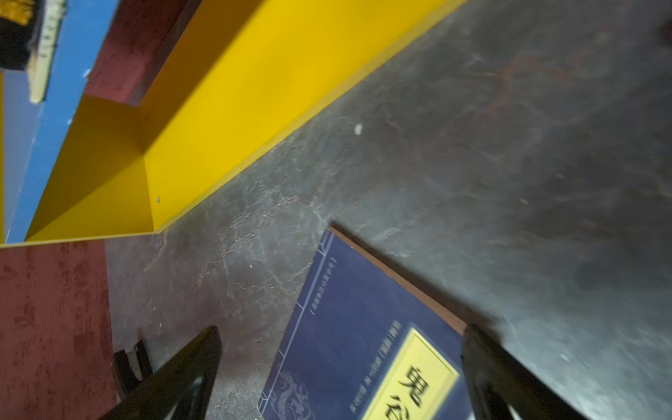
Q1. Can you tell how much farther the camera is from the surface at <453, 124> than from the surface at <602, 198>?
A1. 3.5cm

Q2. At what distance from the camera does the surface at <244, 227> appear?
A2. 26.6cm

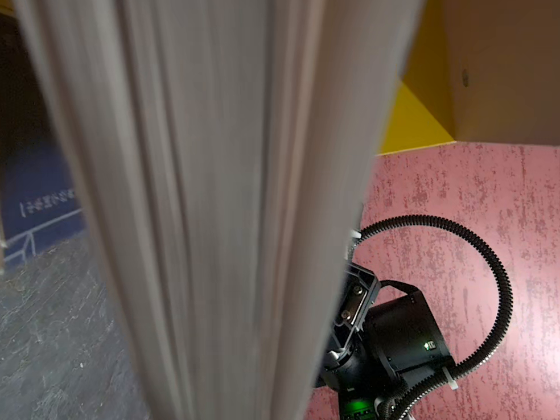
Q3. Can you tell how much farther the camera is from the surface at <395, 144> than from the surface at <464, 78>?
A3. 4.0cm

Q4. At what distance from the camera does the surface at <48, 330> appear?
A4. 38.8cm

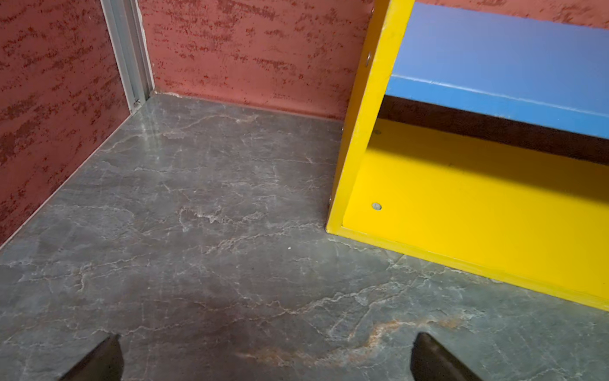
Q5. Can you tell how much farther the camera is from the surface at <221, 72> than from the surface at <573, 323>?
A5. 16.4cm

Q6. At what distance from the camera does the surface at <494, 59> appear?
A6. 22.4cm

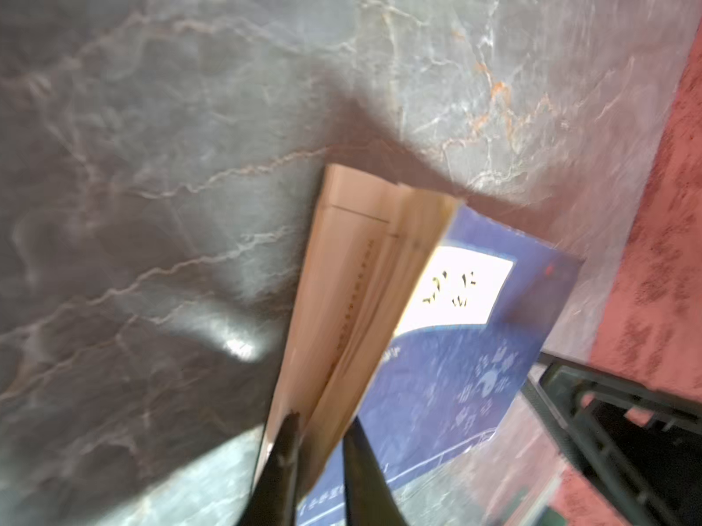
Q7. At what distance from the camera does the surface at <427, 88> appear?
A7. 10.8cm

